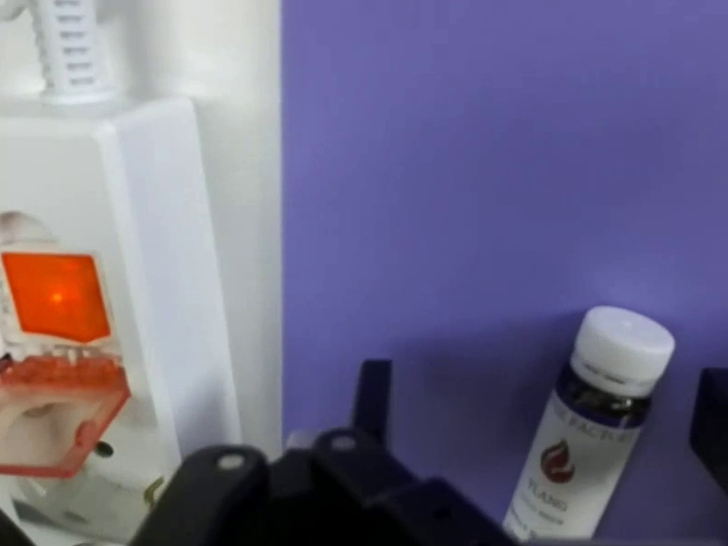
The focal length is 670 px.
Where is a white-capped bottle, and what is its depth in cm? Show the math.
Location: (580, 435)
Edges: (544, 411), (633, 449)
Size in the image = sqrt((633 - 544)^2 + (449 - 411)^2) = 97 px
Physical size: about 2.4 cm
Distance = focal length * physical size / size in the image = 670 * 2.4 / 97 = 16.6 cm
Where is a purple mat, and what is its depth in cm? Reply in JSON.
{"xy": [614, 150], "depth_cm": 15.7}
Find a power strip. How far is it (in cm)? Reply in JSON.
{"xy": [44, 172], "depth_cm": 13.3}
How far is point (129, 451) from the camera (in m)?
0.175
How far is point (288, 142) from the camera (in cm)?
16.5
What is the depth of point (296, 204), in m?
0.172
